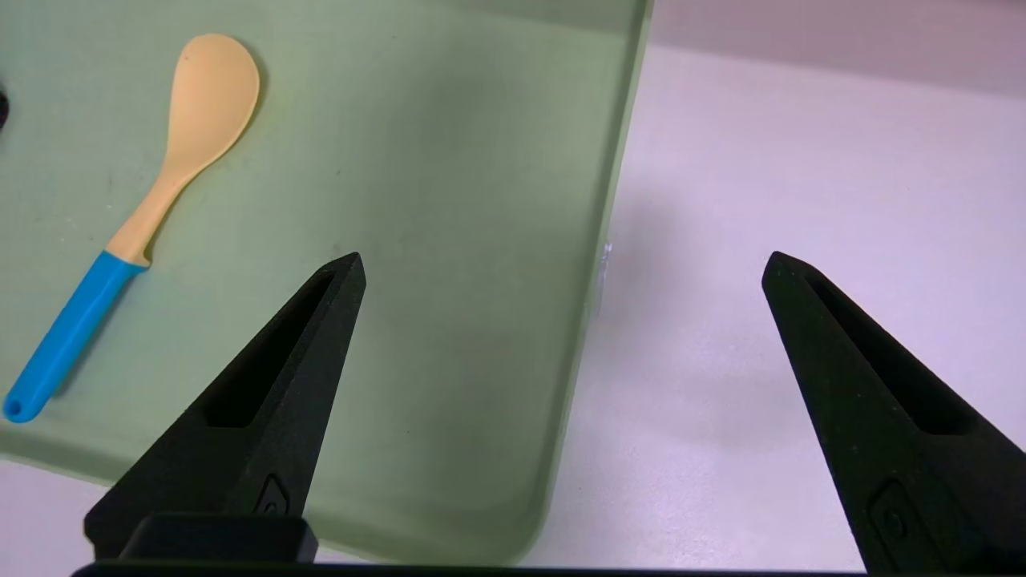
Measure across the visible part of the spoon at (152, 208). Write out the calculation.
True size ≈ 14.8 cm
Opposite edges: (78, 356), (237, 42)
Size in pixels = sqrt((237 - 78)^2 + (356 - 42)^2) = 352 px
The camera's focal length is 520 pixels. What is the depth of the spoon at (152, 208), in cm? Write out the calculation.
Distance from the camera = focal length * true size / size in pixels = 520 * 14.8 / 352 = 21.9 cm
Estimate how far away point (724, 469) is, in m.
0.202
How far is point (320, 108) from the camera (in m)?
0.226
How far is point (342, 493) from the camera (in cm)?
21.4
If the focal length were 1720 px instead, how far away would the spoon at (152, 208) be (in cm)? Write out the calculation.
Distance from the camera = focal length * true size / size in pixels = 1720 * 14.8 / 352 = 72.3 cm
